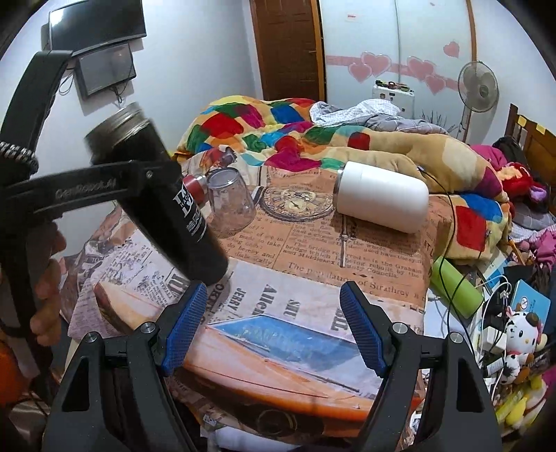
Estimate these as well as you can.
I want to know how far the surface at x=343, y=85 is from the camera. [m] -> 1.601 m
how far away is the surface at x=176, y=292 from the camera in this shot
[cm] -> 27.8 cm
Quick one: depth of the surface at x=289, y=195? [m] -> 0.385 m
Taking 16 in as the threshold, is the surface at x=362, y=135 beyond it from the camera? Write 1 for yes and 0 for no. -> 1
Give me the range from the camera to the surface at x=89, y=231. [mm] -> 971 mm
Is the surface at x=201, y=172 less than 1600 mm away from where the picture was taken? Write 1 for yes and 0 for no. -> 1
